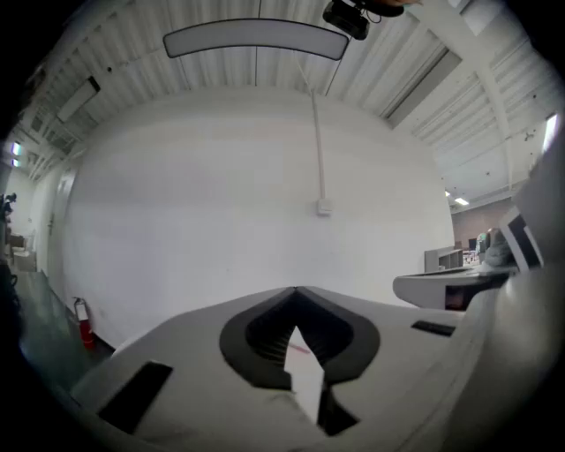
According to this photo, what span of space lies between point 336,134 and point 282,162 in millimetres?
502

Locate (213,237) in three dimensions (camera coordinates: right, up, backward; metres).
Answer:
(-0.381, -0.072, -0.639)

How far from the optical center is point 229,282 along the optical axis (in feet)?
2.024

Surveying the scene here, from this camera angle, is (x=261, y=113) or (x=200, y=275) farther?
(x=261, y=113)

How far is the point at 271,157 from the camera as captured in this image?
742 millimetres

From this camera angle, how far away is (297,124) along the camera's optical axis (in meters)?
0.799

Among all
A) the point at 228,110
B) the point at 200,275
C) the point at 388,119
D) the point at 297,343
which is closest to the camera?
the point at 297,343

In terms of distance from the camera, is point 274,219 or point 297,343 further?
point 274,219

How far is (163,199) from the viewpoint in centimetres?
61.5

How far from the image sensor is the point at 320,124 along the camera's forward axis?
2.710 feet

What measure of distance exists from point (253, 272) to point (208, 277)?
23.9 centimetres

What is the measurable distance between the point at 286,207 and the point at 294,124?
607mm

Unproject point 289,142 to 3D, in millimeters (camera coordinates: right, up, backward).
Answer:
(18, 522, -771)

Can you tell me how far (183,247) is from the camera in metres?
0.601

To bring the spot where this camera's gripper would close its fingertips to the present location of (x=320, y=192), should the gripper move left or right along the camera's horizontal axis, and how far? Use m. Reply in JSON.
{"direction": "right", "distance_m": 0.191}

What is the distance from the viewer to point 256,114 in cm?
76.7

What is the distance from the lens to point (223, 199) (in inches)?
26.53

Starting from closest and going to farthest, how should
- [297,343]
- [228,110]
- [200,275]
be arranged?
[297,343]
[200,275]
[228,110]

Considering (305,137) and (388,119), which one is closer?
(305,137)

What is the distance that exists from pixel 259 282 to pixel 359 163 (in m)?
1.008

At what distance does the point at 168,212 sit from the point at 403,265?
1.619 m

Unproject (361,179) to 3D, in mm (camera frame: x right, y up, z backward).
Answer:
(517, 307, -819)

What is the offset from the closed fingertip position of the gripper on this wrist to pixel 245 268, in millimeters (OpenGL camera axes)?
(-215, -177, -536)

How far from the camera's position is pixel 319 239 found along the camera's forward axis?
28.54 inches

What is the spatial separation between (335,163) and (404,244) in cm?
81.8

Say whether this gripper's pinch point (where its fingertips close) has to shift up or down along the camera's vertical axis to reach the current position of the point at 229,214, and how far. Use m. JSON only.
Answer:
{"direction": "up", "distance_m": 0.102}

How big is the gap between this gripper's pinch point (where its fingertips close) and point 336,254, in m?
0.692
